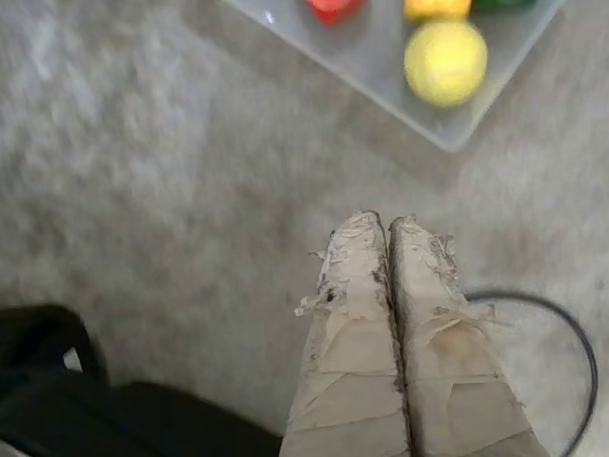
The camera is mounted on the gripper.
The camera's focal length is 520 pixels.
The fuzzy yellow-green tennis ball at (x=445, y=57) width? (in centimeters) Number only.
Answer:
6
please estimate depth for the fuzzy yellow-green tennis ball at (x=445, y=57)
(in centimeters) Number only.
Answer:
39
